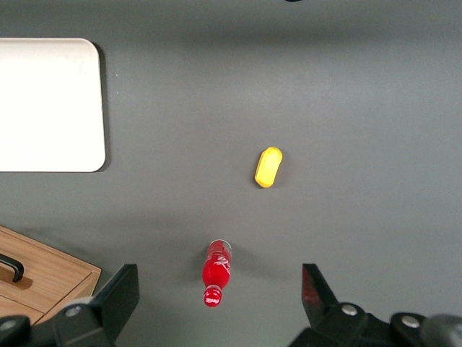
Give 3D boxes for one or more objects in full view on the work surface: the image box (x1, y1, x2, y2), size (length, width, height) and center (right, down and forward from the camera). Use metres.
- red soda bottle: [202, 240, 232, 307], [0.049, 0.049, 0.177], [-0.026, 0.178, 0.535] m

